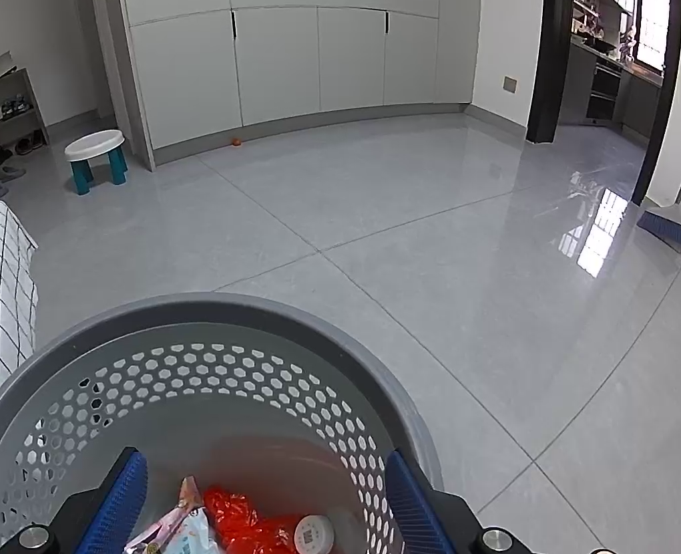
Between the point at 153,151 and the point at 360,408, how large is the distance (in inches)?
64.14

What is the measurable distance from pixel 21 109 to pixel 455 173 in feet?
8.44

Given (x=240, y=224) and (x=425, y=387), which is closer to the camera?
(x=425, y=387)

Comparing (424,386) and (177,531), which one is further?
(424,386)

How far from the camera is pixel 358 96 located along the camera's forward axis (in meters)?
2.00

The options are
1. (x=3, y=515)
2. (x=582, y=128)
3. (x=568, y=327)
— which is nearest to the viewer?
(x=3, y=515)

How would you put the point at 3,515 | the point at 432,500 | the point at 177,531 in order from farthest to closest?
the point at 177,531
the point at 3,515
the point at 432,500

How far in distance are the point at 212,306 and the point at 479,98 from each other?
273.4 centimetres

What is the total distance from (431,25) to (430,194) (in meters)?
1.28

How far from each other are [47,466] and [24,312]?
24.4 centimetres

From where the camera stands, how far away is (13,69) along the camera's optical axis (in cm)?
181.0

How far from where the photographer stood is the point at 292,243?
114.0 centimetres

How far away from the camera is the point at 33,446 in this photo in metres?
0.19

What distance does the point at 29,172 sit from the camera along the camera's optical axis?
5.752 ft

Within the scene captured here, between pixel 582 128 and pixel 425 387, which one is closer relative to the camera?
pixel 425 387

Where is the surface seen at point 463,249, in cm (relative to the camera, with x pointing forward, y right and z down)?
(117.6, 36.3, -9.0)

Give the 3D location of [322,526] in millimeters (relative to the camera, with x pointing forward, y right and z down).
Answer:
(288, -9, 199)

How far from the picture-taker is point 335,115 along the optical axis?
1989mm

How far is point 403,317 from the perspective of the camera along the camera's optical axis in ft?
3.04

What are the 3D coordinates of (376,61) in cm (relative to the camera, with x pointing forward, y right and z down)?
(192.9, 22.8, -112.9)

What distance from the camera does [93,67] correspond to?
227.2cm

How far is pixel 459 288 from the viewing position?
3.368 ft

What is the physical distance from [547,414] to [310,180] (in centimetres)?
109.6
